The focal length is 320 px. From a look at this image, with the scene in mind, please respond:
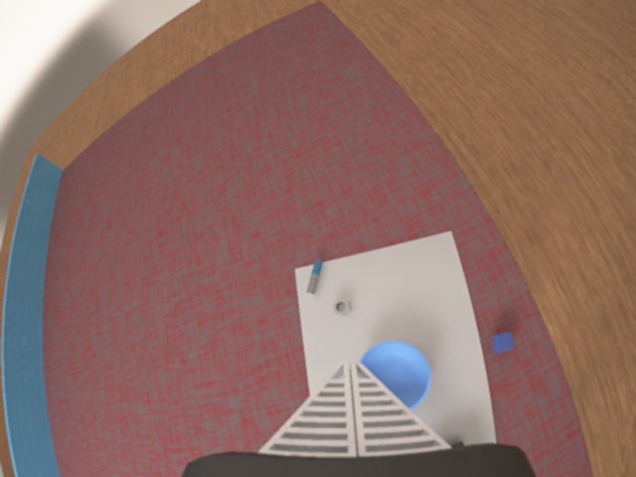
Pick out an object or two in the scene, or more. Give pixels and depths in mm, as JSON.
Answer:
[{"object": "bowl", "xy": [399, 370], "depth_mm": 328}, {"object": "block", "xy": [502, 342], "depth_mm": 288}, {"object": "battery", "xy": [314, 276], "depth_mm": 395}, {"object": "nut", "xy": [347, 307], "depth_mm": 368}]

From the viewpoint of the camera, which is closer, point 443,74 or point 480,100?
point 480,100

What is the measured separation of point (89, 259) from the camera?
58.8 centimetres

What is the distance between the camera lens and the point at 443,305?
342mm

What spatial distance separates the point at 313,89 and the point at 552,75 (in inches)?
63.61

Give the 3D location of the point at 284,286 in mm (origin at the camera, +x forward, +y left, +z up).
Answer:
(415, 44, -64)

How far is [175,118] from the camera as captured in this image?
656mm

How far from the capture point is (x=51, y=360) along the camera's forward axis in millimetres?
535

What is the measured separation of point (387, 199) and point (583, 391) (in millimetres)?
1137

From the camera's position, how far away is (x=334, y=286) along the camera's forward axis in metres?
0.393

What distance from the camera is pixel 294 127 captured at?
0.514 meters

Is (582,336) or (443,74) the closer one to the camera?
(582,336)

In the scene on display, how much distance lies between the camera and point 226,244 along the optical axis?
47.1cm

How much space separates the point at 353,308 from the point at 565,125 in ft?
5.019

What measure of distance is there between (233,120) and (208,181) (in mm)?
138

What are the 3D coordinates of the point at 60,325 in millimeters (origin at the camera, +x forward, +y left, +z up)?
(559, 610, -206)

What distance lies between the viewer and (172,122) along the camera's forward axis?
654 millimetres
